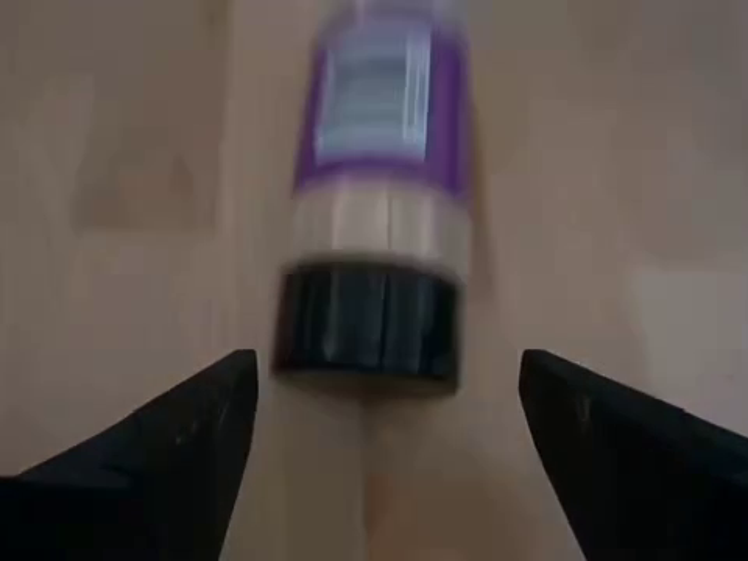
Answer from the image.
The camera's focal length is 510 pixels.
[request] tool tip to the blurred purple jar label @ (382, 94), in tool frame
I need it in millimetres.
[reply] left by 2, up by 57, forward by 30
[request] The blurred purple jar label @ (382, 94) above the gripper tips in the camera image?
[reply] yes
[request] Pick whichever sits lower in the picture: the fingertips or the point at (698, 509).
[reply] the point at (698, 509)
